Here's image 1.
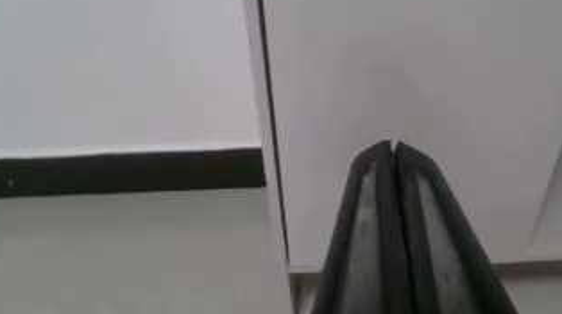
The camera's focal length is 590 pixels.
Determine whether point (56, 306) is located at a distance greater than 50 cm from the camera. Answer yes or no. yes
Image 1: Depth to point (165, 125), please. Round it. 78 cm
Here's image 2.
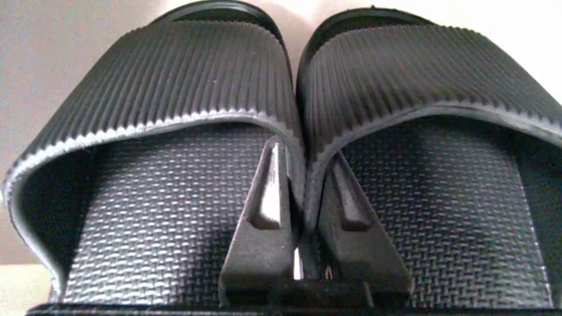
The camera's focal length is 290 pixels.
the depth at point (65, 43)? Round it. 23 cm
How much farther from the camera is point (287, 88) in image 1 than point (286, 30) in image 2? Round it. 18 cm
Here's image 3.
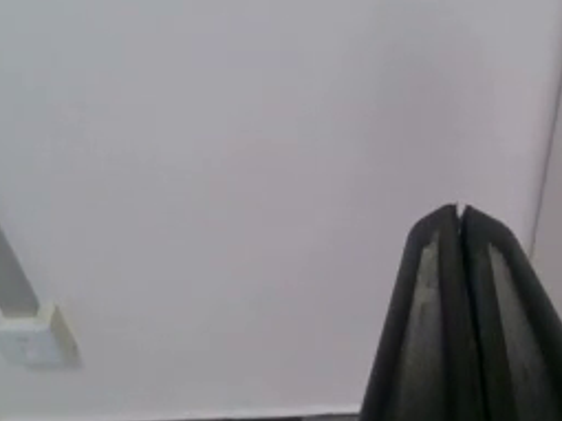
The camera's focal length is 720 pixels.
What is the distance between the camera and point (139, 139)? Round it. 68 cm
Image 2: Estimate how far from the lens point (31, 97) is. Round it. 23 cm
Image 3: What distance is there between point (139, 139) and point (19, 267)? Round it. 22 cm
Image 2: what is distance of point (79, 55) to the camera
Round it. 23 cm
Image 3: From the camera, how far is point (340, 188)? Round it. 69 cm
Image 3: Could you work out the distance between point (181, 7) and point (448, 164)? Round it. 26 cm
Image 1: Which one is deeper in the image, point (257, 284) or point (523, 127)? point (257, 284)
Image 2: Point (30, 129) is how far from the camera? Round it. 22 cm
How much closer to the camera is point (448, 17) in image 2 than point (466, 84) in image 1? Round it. 15 cm
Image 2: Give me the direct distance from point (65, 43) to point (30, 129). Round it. 8 cm
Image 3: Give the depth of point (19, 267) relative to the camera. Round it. 79 cm
